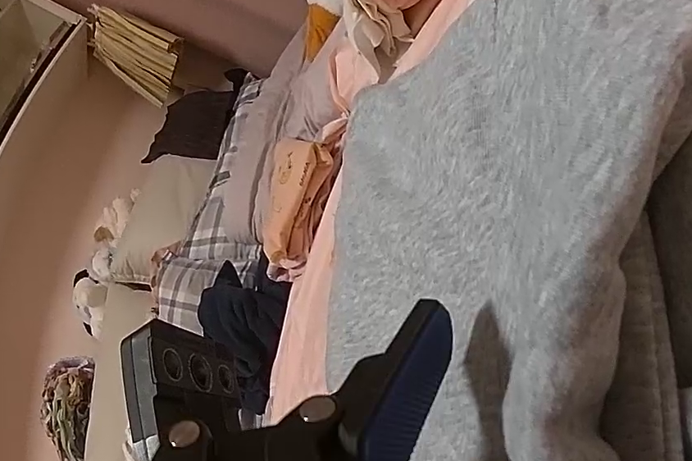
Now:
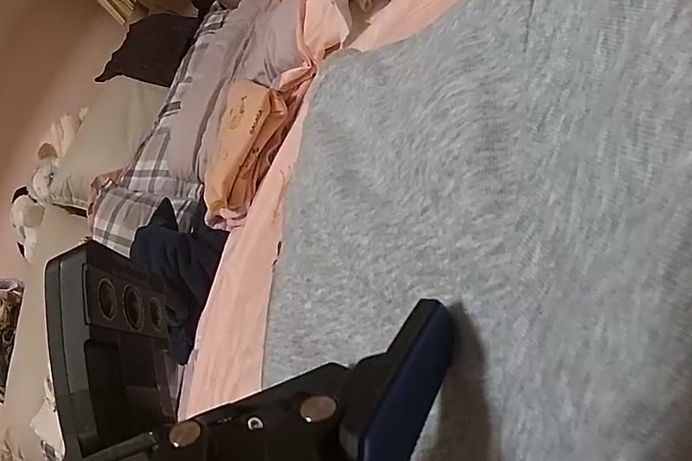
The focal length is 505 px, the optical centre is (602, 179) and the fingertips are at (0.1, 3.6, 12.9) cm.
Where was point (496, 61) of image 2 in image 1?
[481, 62]
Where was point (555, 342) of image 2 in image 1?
[525, 252]
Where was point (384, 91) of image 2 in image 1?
[404, 110]
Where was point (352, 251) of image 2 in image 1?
[387, 238]
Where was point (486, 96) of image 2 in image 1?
[475, 90]
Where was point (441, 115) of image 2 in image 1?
[443, 111]
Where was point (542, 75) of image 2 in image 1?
[507, 63]
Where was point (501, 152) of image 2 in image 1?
[486, 128]
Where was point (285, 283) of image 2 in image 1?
[340, 287]
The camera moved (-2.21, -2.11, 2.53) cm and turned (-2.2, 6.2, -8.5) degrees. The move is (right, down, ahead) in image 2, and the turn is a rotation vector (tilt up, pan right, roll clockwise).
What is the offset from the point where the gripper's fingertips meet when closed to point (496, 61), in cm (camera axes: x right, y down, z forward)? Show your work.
In image 1: (481, 62)
Lens distortion: small
Corrected for the turn = (481, 62) rotated by (2.2, -6.2, 8.5) degrees = (441, 16)
Disparity in x = 441 - 496 = -55 px
Pixels from centre = 441 - 602 = -161 px
Depth = (focal length * move right - pixels from centre * move ahead) / disparity = (505 * (-2.21) - (-161) * 2.53) / (-55) = (-1116.05 - (-407.33)) / (-55) = -708.72 / (-55) = 12.9 cm
Right of the camera = (x - centre x) * depth / focal length = (496 - 602) * 12.9 / 505 = -2.7 cm
Down from the camera = (y - centre y) * depth / focal length = (61 - 179) * 12.9 / 505 = -3.0 cm
From the fingertips = (right, down, depth) - fingertips = (-2.7, -3.0, 12.9) - (0.1, 3.6, 12.9) = (-2.8, -6.6, 0.0) cm
Between the fingers? no
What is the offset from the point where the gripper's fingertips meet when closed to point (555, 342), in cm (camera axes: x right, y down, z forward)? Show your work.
In image 1: (525, 252)
Lens distortion: small
Corrected for the turn = (525, 252) rotated by (2.2, -6.2, 8.5) degrees = (460, 217)
Disparity in y = 217 - 342 = -125 px
Pixels from centre = 217 - 179 = 38 px
Depth = (focal length * move down - pixels from centre * move ahead) / disparity = (505 * (-2.11) - 38 * 2.53) / (-125) = (-1065.55 - 96.14) / (-125) = -1161.69 / (-125) = 9.3 cm
Right of the camera = (x - centre x) * depth / focal length = (555 - 602) * 9.3 / 505 = -0.9 cm
Down from the camera = (y - centre y) * depth / focal length = (342 - 179) * 9.3 / 505 = 3.0 cm
From the fingertips = (right, down, depth) - fingertips = (-0.9, 3.0, 9.3) - (0.1, 3.6, 12.9) = (-1.0, -0.6, -3.6) cm
Between the fingers? maybe
